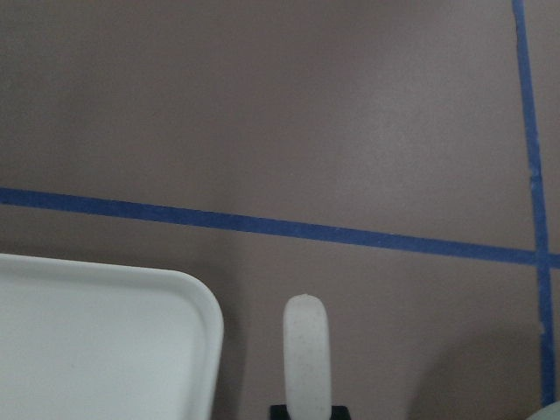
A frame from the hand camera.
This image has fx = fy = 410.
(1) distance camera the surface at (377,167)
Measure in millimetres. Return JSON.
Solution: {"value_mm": 272}
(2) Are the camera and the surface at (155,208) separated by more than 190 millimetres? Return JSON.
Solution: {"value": true}
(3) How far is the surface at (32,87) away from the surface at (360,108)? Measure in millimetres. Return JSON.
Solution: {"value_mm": 215}
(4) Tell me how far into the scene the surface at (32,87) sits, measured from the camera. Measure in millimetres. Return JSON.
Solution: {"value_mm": 258}
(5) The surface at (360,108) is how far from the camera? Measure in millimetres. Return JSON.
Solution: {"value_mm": 283}
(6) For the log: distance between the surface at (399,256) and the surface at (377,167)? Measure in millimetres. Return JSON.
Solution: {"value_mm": 61}
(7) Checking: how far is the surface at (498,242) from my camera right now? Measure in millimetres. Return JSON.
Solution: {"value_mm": 269}
